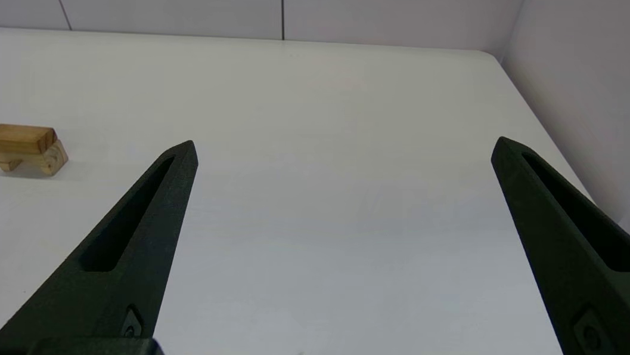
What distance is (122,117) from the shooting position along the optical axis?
0.48 meters

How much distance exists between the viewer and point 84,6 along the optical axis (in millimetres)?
631

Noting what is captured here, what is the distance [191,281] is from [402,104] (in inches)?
14.22

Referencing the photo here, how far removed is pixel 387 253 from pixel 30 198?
1.135 ft

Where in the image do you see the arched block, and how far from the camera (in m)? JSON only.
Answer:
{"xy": [47, 160], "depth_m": 0.384}

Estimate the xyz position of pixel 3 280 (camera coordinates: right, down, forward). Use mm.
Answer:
(-248, 82, 302)

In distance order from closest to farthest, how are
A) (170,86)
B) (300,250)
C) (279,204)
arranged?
(300,250) → (279,204) → (170,86)

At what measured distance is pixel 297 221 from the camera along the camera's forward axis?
36.1 centimetres

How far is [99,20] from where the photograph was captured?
647 millimetres

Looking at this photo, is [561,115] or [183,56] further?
[183,56]

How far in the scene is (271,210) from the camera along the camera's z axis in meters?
0.37

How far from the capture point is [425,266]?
0.33 metres

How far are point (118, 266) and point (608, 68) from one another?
20.16 inches

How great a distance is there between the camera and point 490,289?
31.2cm

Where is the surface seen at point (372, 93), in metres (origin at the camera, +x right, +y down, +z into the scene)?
(0.082, -0.120, 0.549)

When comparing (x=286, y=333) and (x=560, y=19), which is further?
(x=560, y=19)

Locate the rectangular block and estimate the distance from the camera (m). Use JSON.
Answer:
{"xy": [19, 136], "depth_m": 0.365}

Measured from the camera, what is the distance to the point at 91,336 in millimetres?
62

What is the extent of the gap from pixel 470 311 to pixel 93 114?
1.583 feet
